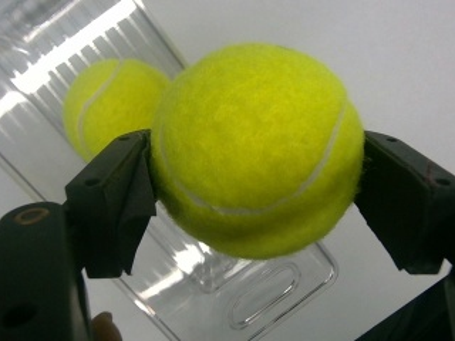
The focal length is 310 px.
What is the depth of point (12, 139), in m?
0.210
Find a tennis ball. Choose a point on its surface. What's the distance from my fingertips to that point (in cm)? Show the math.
Where the fingertips would meet: at (252, 157), depth ≈ 10.8 cm
Tennis ball: at (114, 94), depth ≈ 15.0 cm
Forward = object depth - fingertip depth = 15.0 - 10.8 = 4.2 cm
Right of the fingertips ≈ -6.5 cm
Down from the fingertips ≈ -3.3 cm
Distance = √(forward² + right² + down²) = √(4.2² + (-6.5)² + (-3.3)²) = 8.4 cm
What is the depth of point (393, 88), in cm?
23.3
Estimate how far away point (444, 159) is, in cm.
24.9
